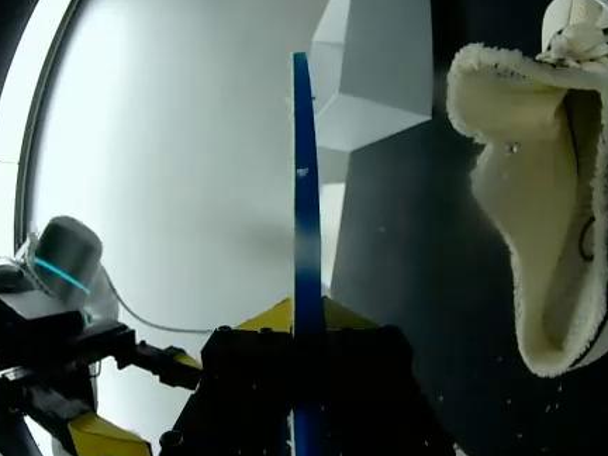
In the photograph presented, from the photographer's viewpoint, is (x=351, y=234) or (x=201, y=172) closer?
(x=351, y=234)

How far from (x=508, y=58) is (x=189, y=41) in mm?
1845

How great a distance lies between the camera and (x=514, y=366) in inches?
7.46

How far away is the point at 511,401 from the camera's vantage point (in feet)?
0.585

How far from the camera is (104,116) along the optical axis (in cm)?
139.3

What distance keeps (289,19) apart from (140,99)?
1.019 m

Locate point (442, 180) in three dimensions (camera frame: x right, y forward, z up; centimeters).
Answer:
(17.3, 34.1, 5.6)

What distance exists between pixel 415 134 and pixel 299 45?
1.450 m

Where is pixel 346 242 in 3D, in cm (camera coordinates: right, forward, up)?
(9.9, 68.7, -3.5)

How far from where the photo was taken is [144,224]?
4.964 feet

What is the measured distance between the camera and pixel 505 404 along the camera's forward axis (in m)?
0.184

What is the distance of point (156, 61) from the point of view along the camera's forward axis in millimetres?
1399

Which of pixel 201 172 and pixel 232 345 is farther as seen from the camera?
pixel 201 172

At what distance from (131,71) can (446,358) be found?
1.942m

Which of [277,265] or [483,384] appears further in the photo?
[277,265]

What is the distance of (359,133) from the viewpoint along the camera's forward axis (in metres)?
0.536

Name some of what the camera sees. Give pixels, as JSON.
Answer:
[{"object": "shoe", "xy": [580, 213]}]

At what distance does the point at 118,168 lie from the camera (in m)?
1.450
